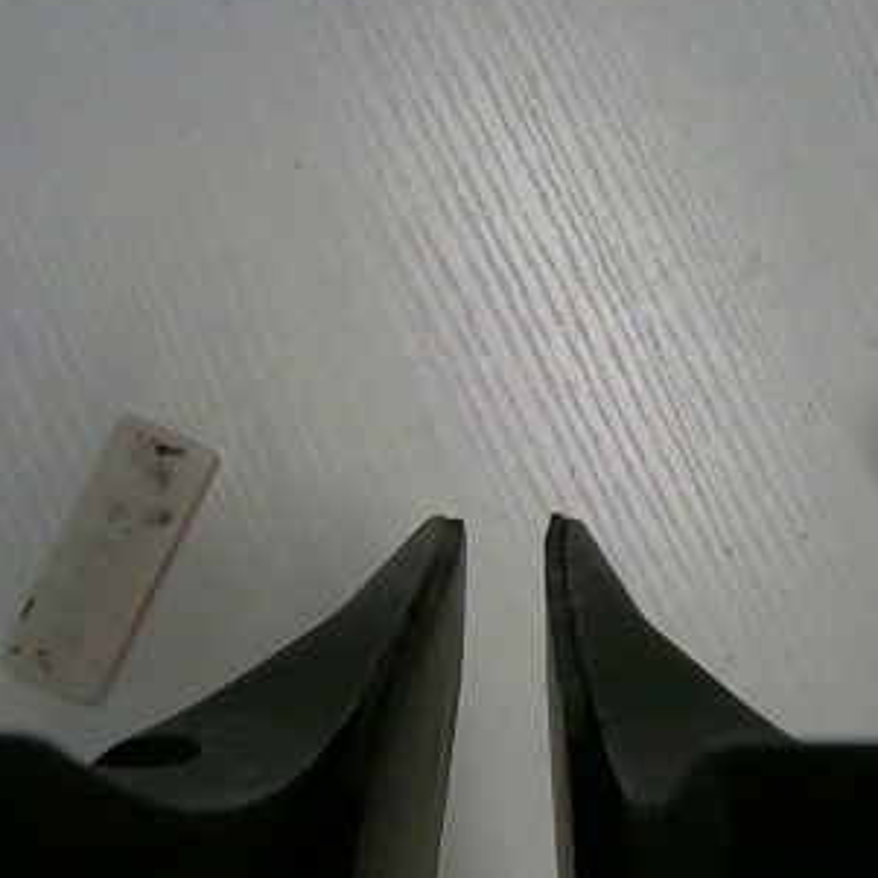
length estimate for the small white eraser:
5.7 cm
